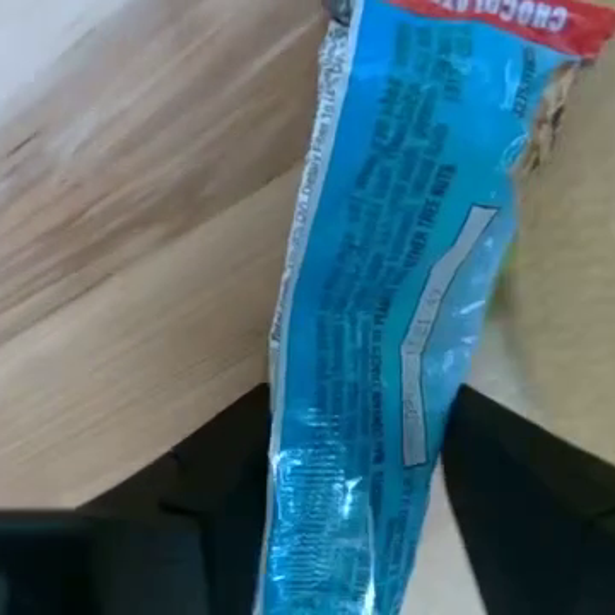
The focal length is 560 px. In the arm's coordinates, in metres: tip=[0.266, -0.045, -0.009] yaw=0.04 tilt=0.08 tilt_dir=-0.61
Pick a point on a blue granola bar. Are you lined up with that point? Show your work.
Blue granola bar: at (385, 325)
Where the gripper would land: (362, 409)
Error right in the picture ≈ -0.001 m
Error up in the picture ≈ 0.027 m
Picture right, in the arm's axes = (cos(yaw), sin(yaw)) = (cos(0.04), sin(0.04)) = (0.999, 0.040)
Picture up, in the arm's axes = (-sin(yaw), cos(yaw)) = (-0.040, 0.999)
Move = error right × picture right + error up × picture up = -0.001 × (0.999, 0.040) + 0.027 × (-0.040, 0.999) = (-0.002, 0.027) m
New position = tip + move = (0.266, -0.045) + (-0.002, 0.027) = (0.264, -0.018) m
Distance to move = √((-0.002)² + 0.027²) = 0.027 m
Lined up (within 0.02 m)? 0.027 ≥ 0.02, so no
